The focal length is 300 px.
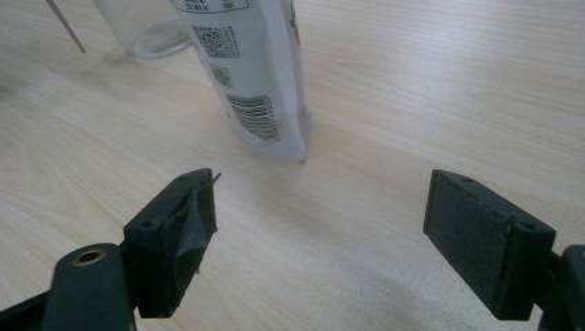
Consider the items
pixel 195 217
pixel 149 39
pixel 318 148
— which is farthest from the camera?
pixel 149 39

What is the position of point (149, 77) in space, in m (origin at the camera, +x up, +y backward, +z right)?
(0.076, -0.255, -0.121)

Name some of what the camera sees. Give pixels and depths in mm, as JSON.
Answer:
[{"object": "pouch", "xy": [253, 76], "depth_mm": 143}]

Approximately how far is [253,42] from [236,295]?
119mm

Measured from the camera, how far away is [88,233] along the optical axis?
17.6cm

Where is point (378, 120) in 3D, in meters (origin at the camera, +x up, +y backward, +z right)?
(0.030, -0.197, 0.058)

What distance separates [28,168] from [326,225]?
216mm

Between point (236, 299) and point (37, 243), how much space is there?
0.420 feet

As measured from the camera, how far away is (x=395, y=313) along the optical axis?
135mm

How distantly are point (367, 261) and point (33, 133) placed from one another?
0.873ft

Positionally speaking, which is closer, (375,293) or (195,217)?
(195,217)

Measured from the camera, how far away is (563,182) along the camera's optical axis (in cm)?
15.8

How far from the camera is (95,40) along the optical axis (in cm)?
30.3

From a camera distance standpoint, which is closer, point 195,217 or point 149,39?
point 195,217

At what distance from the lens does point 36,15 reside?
1.183 feet

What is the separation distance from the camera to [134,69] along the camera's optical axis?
0.265 meters

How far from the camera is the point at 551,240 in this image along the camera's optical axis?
6.5cm

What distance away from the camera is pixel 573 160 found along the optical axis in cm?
16.4
